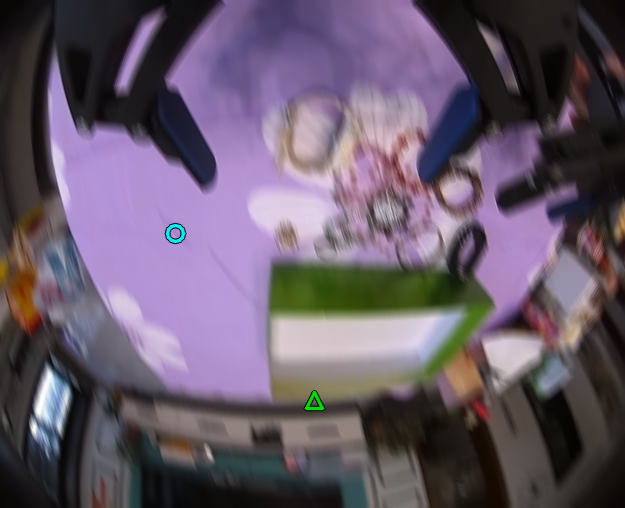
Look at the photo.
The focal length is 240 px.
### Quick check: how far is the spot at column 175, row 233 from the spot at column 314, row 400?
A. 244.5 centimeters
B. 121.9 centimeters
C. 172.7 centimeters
C

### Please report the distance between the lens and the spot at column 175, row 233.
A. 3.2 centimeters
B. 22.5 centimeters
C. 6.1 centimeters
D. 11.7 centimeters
B

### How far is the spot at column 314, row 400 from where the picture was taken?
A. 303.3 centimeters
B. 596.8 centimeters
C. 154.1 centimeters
C

